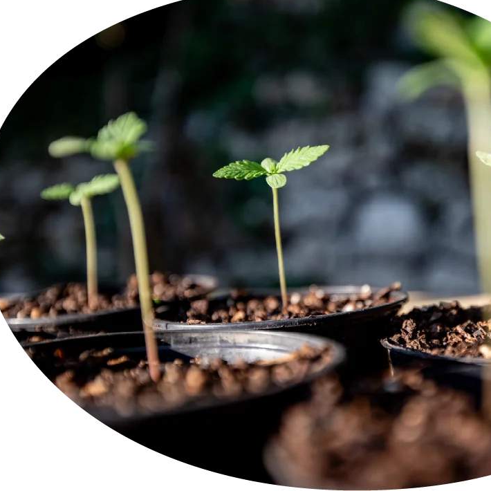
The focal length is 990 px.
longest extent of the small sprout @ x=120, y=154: 8.3 cm
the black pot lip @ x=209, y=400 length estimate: 10.2 cm
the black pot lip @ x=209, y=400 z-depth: 30.5 cm
